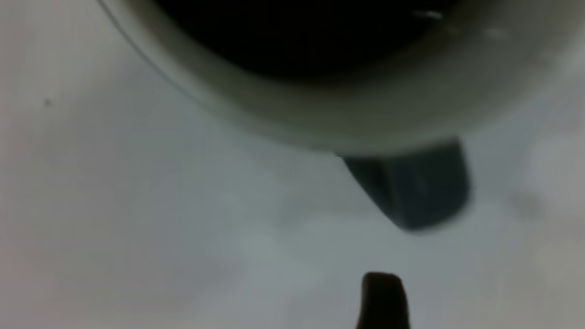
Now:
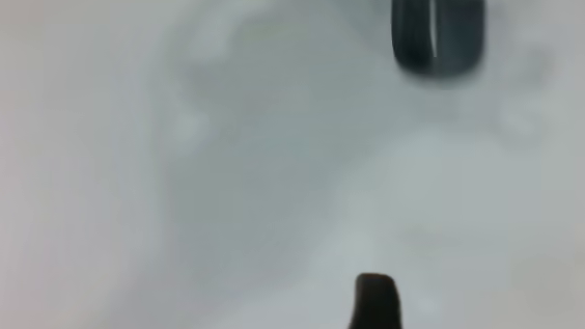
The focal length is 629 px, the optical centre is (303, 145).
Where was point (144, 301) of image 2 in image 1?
out of view
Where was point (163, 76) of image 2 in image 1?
out of view
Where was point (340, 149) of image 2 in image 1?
out of view
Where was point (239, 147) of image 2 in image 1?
out of view
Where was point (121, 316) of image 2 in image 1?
out of view
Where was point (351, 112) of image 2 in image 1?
out of view
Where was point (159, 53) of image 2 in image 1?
out of view
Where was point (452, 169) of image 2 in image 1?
out of view
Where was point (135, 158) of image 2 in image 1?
out of view
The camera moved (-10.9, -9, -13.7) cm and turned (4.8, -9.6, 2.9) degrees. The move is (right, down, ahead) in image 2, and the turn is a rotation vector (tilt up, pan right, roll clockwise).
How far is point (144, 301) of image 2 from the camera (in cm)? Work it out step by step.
Same point in image 1: out of view, so can't triangulate
Estimated depth ≈ 30.7 cm
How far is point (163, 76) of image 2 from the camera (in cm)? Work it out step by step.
Same point in image 1: out of view, so can't triangulate
Estimated depth ≈ 26.6 cm
